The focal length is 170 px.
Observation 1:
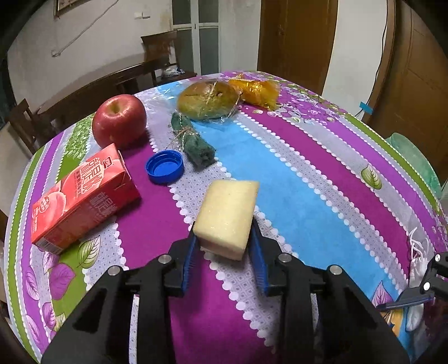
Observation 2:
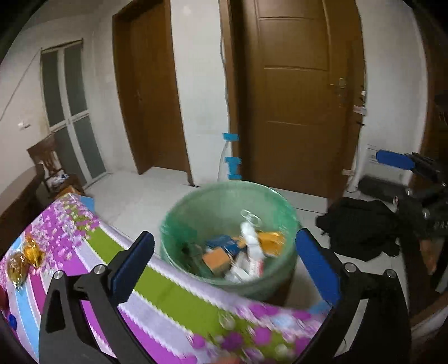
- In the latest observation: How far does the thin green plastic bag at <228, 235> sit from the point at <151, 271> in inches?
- 10.0 inches
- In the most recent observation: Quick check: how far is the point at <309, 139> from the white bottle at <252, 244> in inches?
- 45.5 inches
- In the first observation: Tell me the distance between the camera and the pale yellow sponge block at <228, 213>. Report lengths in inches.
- 3.9 inches
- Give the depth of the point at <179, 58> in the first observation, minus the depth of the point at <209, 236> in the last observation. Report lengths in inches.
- 49.4 inches
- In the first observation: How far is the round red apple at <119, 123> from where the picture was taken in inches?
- 6.5 inches
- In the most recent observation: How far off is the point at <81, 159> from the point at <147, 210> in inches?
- 55.7 inches
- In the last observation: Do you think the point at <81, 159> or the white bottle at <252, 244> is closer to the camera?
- The white bottle at <252, 244>
